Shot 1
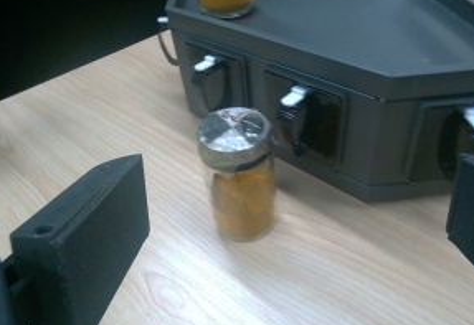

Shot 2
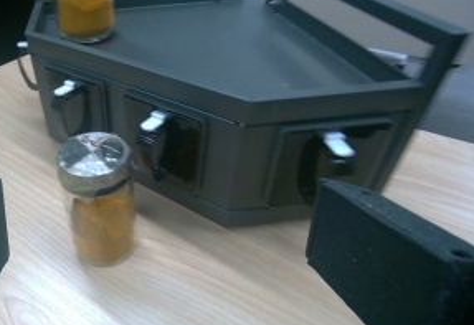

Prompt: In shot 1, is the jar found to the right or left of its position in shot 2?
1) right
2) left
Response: 1)

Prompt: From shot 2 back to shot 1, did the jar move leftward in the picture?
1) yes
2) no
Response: 2)

